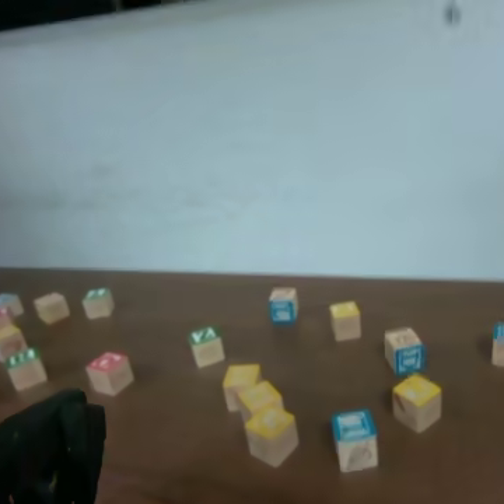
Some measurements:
- If this photo were rotated a quarter turn counterclockwise, would the yellow block at x=272, y=419 end up below or above the cube at x=353, y=422?
- Below
- Which way must the camera pan, left or right, for the cube at x=353, y=422 to arrive at the middle of the frame?
- Right
